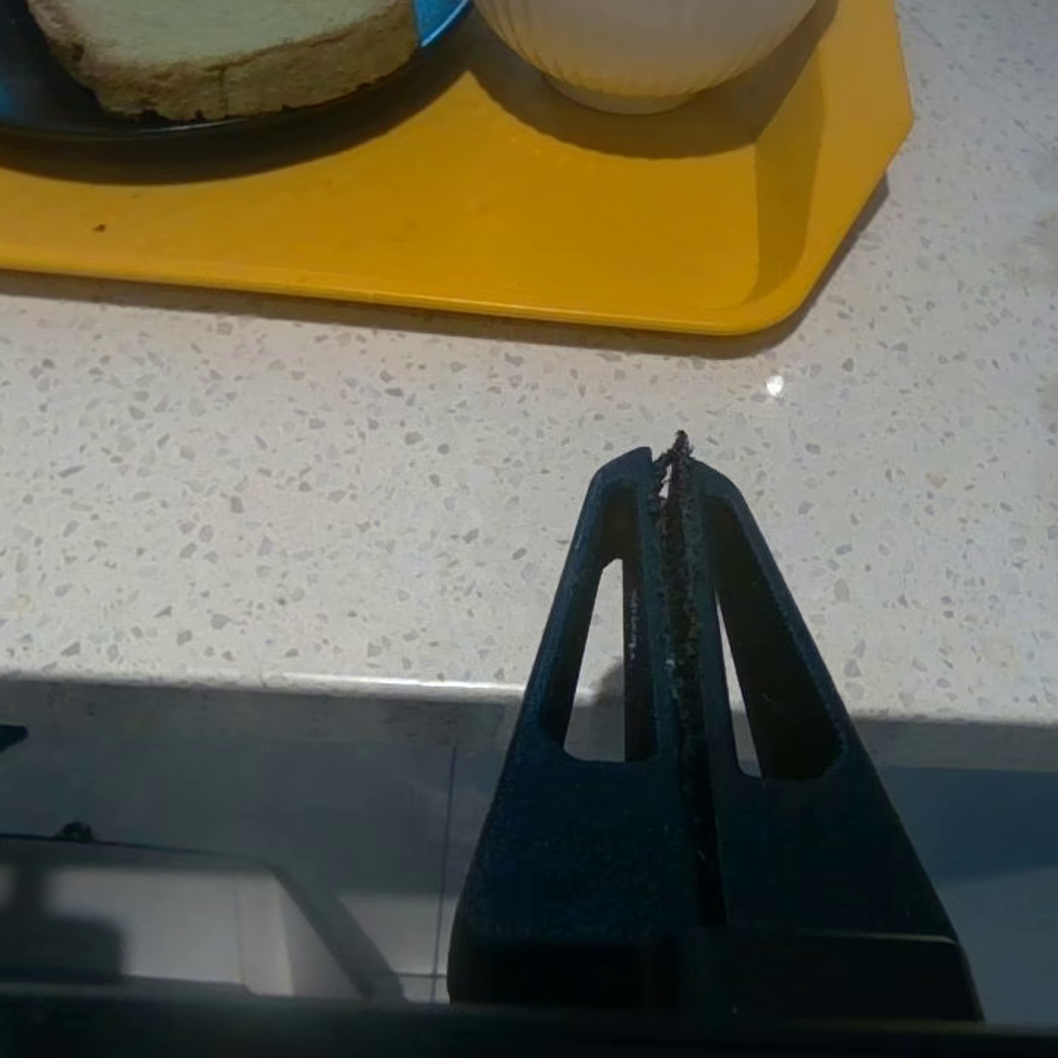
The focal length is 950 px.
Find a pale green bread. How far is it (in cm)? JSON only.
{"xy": [182, 60], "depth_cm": 24.2}
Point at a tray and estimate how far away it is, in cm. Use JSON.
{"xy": [482, 200], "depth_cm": 27.3}
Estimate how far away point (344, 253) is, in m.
0.259
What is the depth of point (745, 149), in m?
0.292
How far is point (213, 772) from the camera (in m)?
1.005
